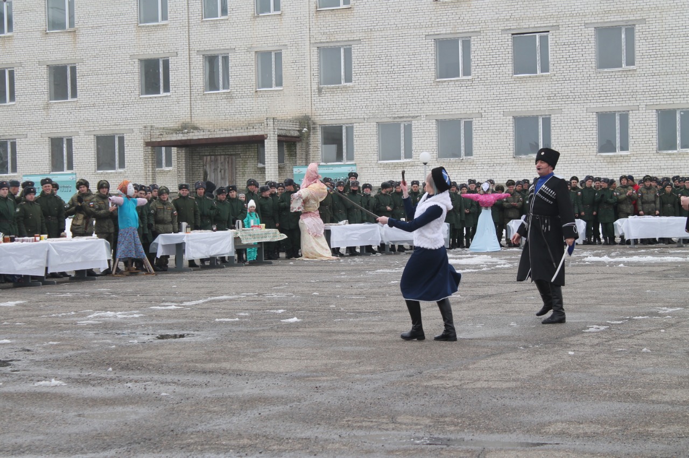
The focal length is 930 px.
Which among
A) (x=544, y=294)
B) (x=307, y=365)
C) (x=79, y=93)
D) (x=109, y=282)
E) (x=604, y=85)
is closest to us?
(x=307, y=365)

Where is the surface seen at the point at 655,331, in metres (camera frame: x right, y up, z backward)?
(3.27, -1.08, -9.77)

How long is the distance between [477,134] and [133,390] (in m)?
27.5

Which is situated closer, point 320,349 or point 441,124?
point 320,349

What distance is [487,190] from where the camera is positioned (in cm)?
2697

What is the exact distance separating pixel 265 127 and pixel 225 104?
300 cm

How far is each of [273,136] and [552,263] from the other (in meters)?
24.0

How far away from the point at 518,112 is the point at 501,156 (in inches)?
64.8

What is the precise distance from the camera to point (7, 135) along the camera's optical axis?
3972 centimetres

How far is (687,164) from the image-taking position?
31438mm

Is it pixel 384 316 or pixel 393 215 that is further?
pixel 393 215

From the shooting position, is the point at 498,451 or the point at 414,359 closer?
the point at 498,451

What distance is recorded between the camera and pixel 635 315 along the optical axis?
11047 millimetres

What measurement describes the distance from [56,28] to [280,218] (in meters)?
19.9

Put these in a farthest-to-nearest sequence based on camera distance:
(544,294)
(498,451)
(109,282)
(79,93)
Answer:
(79,93) > (109,282) > (544,294) > (498,451)

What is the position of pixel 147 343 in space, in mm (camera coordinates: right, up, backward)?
(-2028, -1176, -9570)

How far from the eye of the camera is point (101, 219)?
1875 centimetres

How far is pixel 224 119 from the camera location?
1433 inches

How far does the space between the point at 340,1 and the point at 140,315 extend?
2519 cm

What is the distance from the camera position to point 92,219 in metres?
19.2

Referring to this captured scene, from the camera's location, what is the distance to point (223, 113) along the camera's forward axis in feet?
119

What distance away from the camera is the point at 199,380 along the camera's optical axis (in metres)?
7.54

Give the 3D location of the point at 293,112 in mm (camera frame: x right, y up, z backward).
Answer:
(-1950, 4468, -35688)
